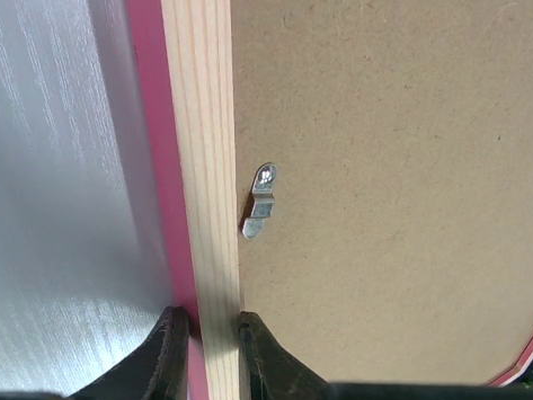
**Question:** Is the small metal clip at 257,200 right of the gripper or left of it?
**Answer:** right

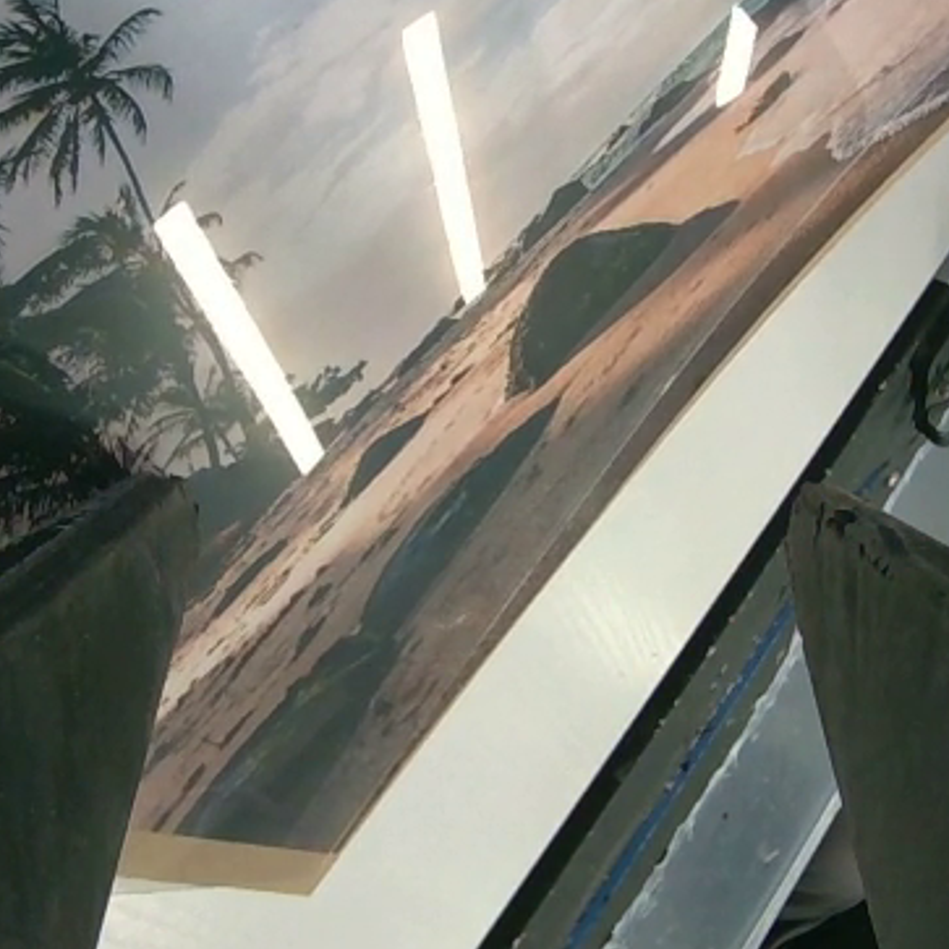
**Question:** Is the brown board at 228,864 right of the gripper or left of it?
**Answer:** left

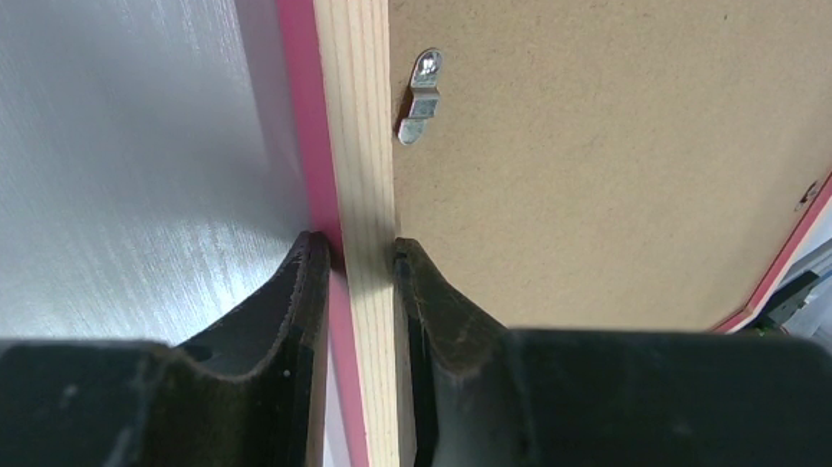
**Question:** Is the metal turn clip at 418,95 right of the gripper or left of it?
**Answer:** right

